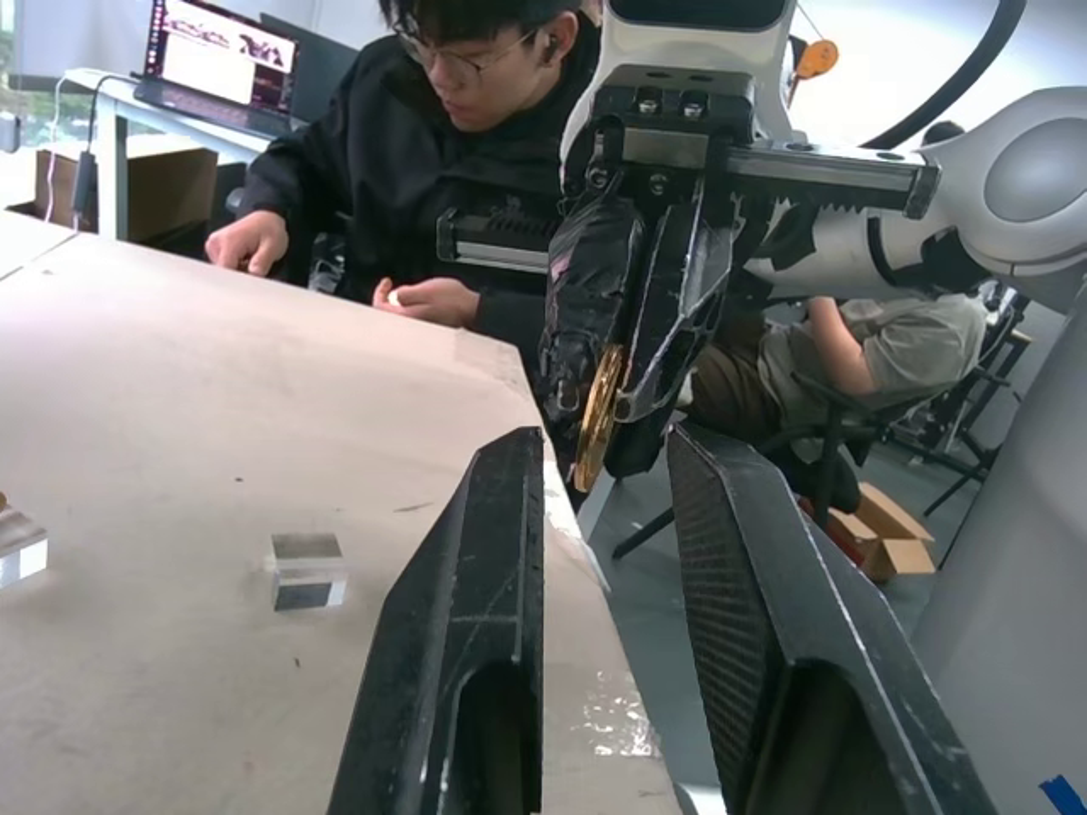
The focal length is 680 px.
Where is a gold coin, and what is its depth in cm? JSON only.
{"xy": [598, 423], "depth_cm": 9.8}
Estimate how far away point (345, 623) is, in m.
0.282
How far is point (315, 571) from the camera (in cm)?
28.2
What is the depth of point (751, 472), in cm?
7.9
